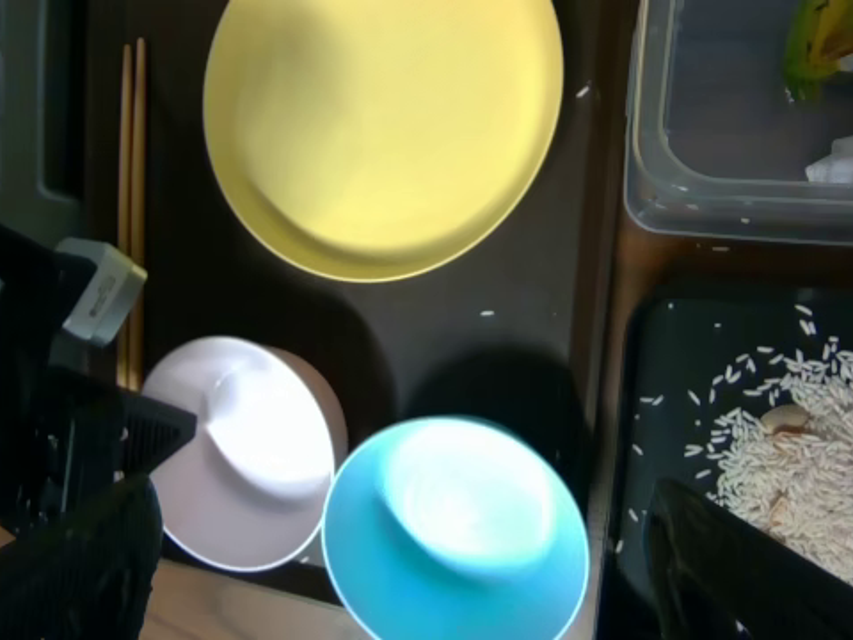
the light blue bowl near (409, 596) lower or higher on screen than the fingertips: lower
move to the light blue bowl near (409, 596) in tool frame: right: 0.7 cm, then down: 17.3 cm, then forward: 13.0 cm
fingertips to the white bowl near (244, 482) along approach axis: 19.3 cm
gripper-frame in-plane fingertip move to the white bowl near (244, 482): left: 8.9 cm, then down: 15.6 cm
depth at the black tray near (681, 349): 26.4 cm
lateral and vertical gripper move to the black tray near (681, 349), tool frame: right: 13.1 cm, then down: 5.2 cm
